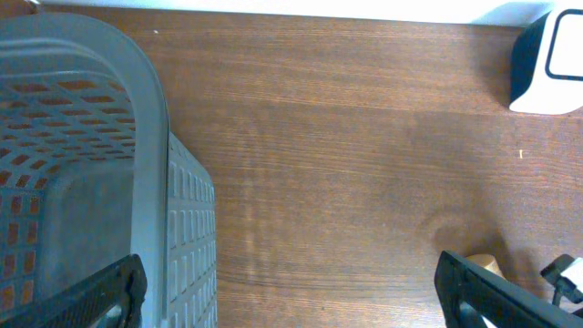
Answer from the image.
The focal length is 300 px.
**Distance of the spot at (277, 85) from the lens?**
45.9 centimetres

**By how much does the camera's distance to the spot at (316, 160) exceed its distance to the spot at (28, 128)?**
14.2 centimetres

**Could you tell me how far apart the spot at (546, 130) and the spot at (535, 35) really are?**
14.1 centimetres

